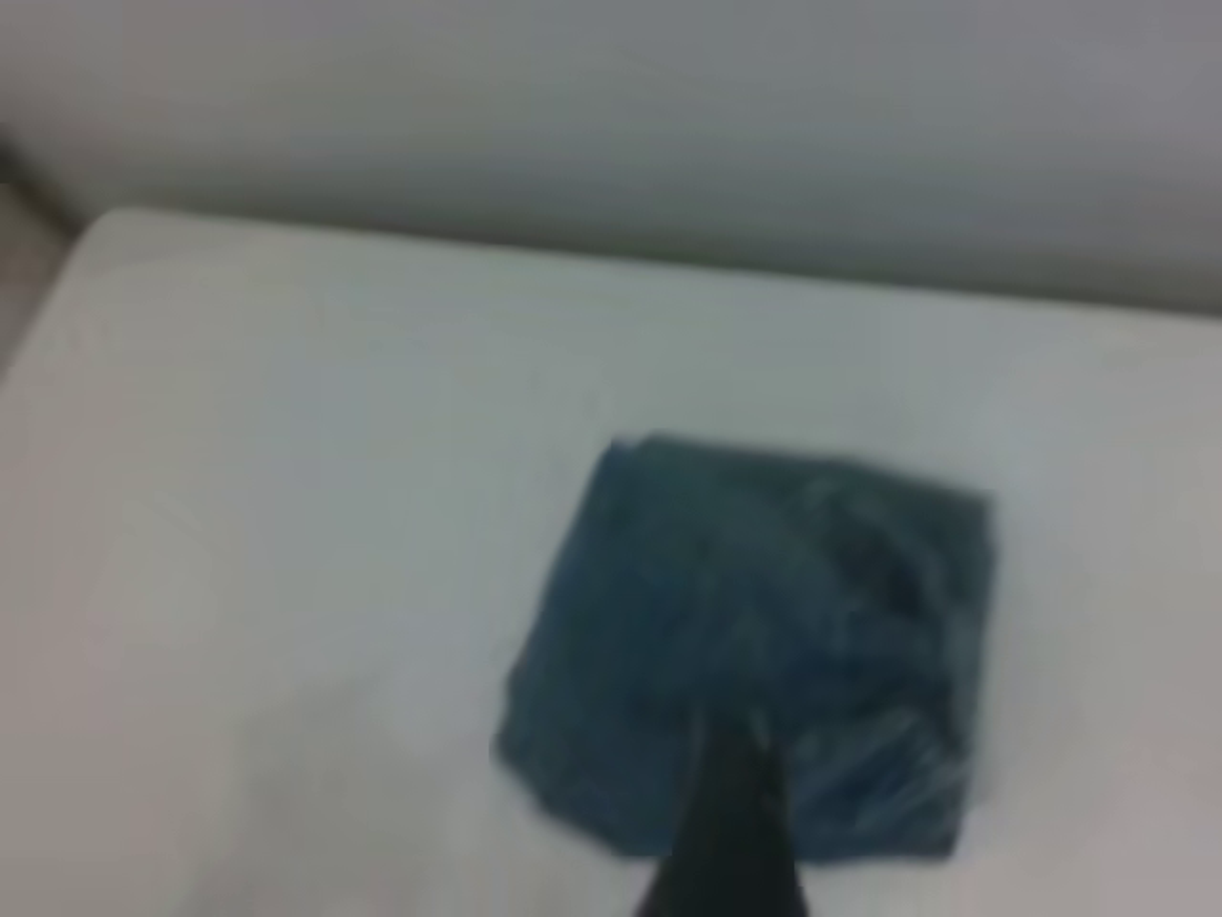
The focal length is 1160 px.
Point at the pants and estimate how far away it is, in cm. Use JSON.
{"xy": [764, 633], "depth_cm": 62.0}
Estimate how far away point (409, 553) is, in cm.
78.1
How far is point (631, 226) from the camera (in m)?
0.883
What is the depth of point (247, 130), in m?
0.899
